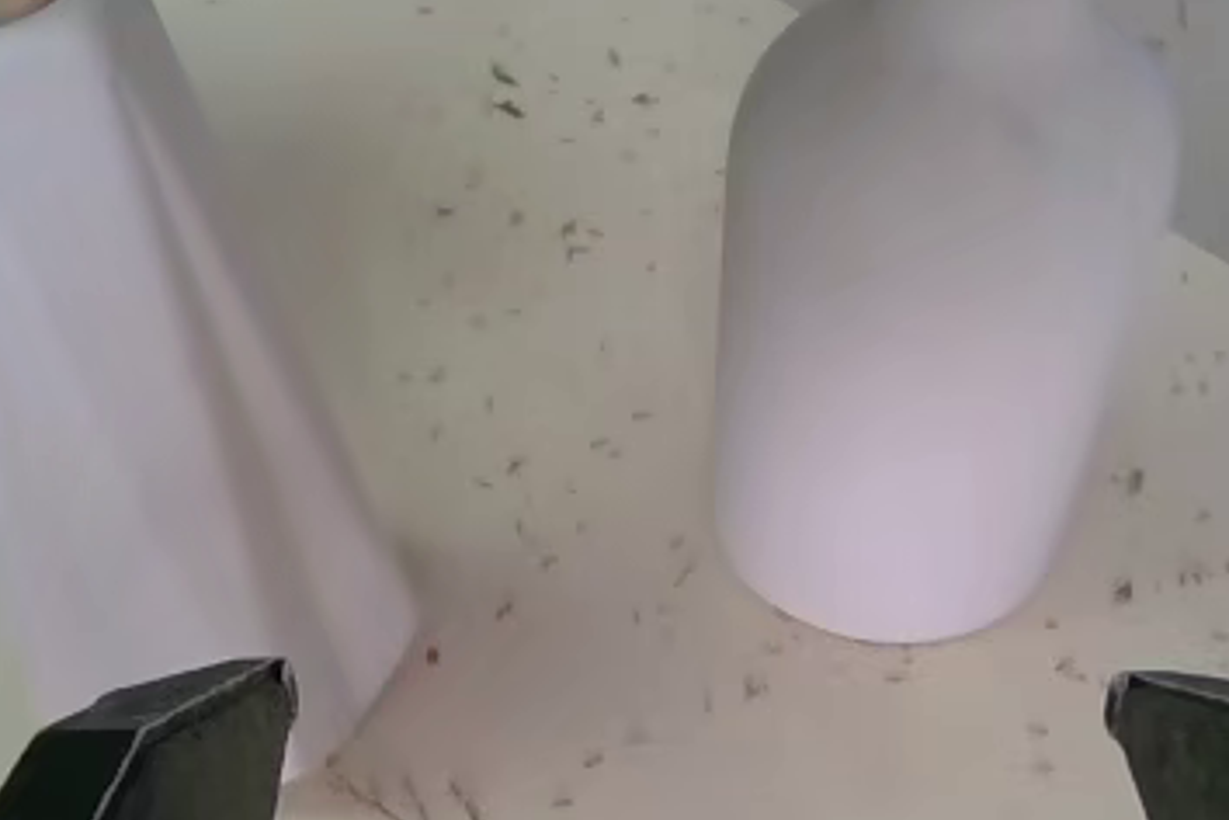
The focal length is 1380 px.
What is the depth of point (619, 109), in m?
0.438
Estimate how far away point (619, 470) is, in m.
0.330
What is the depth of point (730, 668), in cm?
29.1
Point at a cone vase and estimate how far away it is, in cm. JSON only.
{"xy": [102, 328], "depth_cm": 19.2}
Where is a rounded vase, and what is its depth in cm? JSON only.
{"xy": [932, 328], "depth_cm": 23.3}
